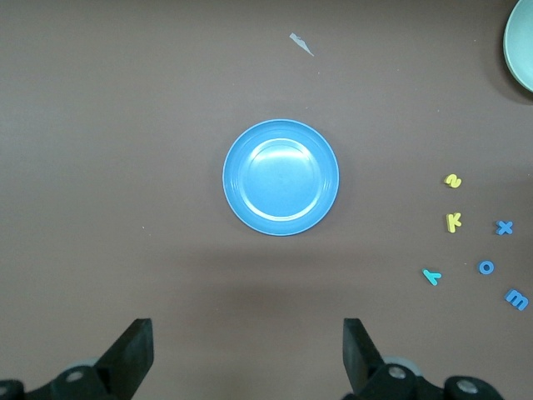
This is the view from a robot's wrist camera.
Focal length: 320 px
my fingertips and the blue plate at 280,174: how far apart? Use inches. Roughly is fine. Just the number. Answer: 16
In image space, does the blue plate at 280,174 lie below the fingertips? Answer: no
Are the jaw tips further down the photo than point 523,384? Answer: no
